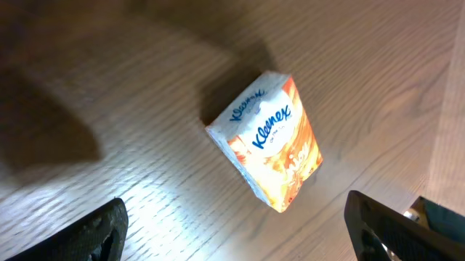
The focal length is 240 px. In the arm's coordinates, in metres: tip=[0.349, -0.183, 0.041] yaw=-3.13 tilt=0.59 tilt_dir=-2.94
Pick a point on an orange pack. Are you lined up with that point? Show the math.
Orange pack: at (260, 131)
Going straight down, the gripper lands at: (180, 165)
Error right in the picture ≈ 0.027 m
Error up in the picture ≈ 0.027 m
Picture right, in the arm's axes = (cos(yaw), sin(yaw)) = (cos(-3.13), sin(-3.13)) = (-1.000, -0.012)
Picture up, in the arm's axes = (-sin(yaw), cos(yaw)) = (0.012, -1.000)
Move = error right · picture right + error up · picture up = 0.027 · (-1.000, -0.012) + 0.027 · (0.012, -1.000) = (-0.027, -0.027) m
New position = tip + move = (0.349, -0.183) + (-0.027, -0.027) = (0.322, -0.210) m
Length of the move = √((-0.027)² + (-0.027)²) = 0.038 m
Lined up (within 0.02 m)? 0.038 ≥ 0.02, so no
